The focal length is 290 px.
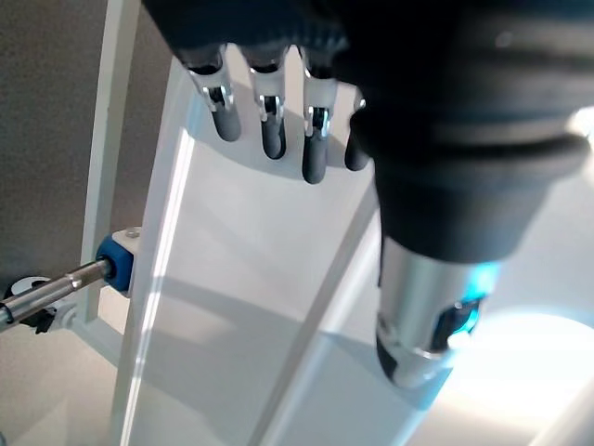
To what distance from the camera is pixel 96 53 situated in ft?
1.520

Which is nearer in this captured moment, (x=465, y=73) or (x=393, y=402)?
(x=465, y=73)

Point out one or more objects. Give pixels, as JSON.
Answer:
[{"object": "blue collar", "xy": [116, 262]}]

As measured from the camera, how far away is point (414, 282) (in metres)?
0.068

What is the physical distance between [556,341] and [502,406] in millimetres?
47

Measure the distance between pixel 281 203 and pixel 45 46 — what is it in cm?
49.1

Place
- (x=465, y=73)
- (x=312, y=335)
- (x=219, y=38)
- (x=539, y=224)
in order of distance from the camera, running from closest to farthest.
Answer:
(x=465, y=73) < (x=219, y=38) < (x=539, y=224) < (x=312, y=335)

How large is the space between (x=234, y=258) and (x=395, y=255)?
14.8cm

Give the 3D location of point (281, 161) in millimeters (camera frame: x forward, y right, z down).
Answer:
(174, -12, -47)

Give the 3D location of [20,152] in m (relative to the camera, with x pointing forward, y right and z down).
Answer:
(0.438, -0.429, -0.130)

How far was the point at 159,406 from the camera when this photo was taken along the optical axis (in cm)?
25.9

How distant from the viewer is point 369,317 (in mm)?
164

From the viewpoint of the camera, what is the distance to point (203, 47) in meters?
0.081

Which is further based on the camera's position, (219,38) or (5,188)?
(5,188)

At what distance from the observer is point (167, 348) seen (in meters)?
0.242

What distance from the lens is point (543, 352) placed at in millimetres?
148

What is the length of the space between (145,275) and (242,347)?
4.24 inches

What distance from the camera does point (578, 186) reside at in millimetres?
130
